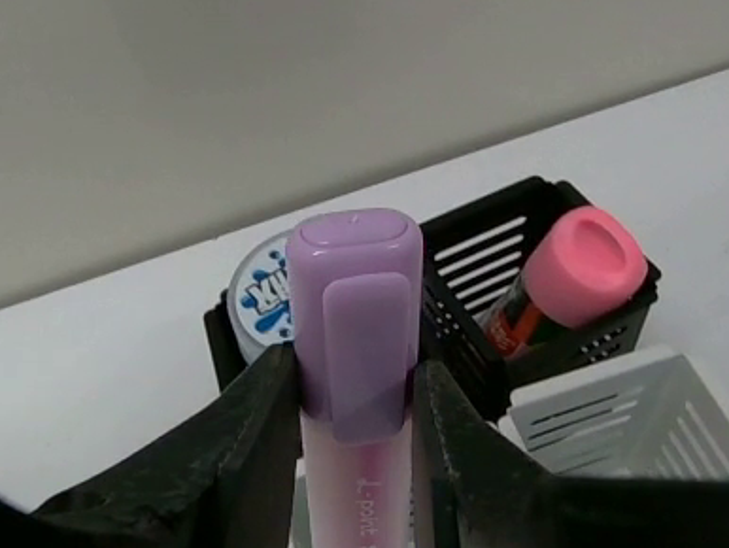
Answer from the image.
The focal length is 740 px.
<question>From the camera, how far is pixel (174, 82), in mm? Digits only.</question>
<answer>396</answer>
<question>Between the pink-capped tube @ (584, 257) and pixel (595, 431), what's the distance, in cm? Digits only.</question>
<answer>8.2</answer>
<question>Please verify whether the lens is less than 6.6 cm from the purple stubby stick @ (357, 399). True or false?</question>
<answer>False</answer>
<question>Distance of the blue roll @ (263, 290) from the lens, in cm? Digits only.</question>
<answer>27.0</answer>
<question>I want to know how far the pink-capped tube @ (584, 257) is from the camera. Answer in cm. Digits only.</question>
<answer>28.6</answer>
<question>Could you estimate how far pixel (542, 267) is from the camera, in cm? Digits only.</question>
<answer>29.4</answer>
